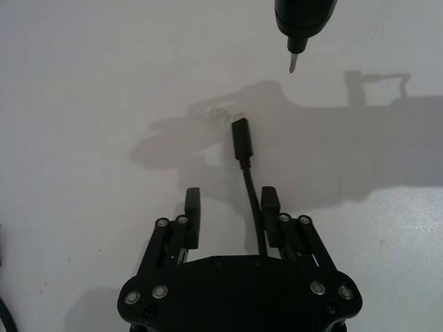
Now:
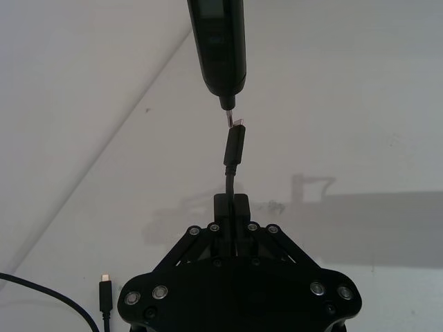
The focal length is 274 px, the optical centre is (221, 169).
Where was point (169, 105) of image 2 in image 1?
out of view
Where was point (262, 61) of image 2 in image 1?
out of view
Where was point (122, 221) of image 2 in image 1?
[1, 135]
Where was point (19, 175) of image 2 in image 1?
out of view
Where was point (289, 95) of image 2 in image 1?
out of view
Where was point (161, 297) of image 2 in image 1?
on the gripper
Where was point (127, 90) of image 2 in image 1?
out of view
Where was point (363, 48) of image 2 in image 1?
out of view
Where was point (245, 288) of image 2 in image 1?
on the gripper
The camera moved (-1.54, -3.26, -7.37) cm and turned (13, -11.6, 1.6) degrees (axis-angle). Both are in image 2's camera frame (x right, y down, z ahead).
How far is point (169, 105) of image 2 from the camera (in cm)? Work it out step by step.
In image 1: out of view, so can't triangulate
Estimated depth ≈ 43.5 cm
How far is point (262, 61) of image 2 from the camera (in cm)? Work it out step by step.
In image 1: out of view, so can't triangulate
Estimated depth ≈ 41.0 cm
